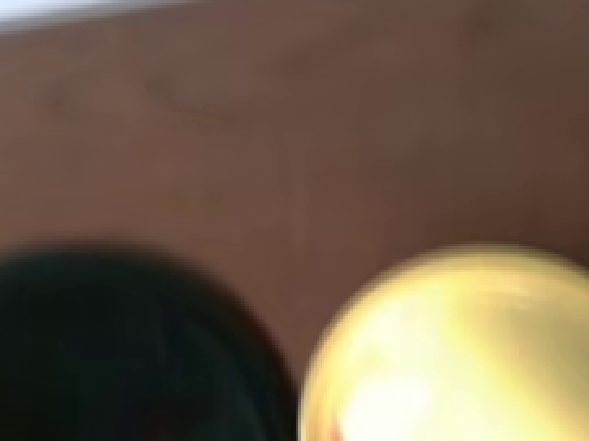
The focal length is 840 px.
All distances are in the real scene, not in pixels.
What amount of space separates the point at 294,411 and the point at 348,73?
25.5 cm

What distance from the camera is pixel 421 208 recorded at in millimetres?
536

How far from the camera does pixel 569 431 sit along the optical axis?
431 mm

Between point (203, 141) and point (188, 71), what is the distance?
0.246 ft

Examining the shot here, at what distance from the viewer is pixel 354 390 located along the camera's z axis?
46.7 centimetres

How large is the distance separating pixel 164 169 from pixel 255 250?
0.339 feet

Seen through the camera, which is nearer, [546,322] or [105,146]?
[546,322]

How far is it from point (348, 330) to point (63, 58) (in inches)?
14.56

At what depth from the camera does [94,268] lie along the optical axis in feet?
1.812

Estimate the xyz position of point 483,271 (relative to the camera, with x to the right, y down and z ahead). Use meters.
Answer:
(0.102, 0.028, 0.469)

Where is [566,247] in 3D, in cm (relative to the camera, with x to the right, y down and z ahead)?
(15.6, 1.6, 50.0)

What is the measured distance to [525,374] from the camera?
1.478 feet

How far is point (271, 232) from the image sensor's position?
55.0 cm

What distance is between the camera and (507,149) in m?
0.547

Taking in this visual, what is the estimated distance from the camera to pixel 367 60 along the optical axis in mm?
614

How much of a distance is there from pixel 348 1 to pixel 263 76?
9.1 centimetres

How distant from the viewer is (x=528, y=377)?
449 mm

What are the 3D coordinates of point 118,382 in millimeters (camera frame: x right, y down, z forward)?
(-109, 100, 508)

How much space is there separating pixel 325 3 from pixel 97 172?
0.715ft
